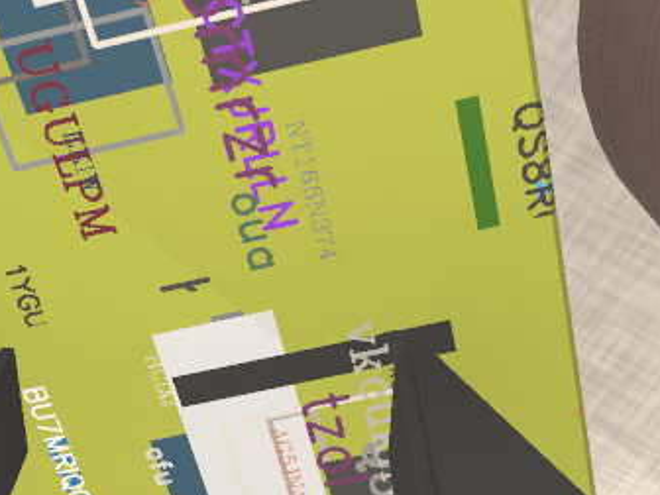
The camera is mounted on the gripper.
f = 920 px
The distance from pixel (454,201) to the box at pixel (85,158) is 4 centimeters.
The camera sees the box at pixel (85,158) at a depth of 10 centimeters.
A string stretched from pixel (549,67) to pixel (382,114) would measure 6 centimeters.
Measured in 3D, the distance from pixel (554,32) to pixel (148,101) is 8 centimeters.
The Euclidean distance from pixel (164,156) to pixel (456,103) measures 3 centimeters.
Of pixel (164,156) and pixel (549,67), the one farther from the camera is pixel (549,67).
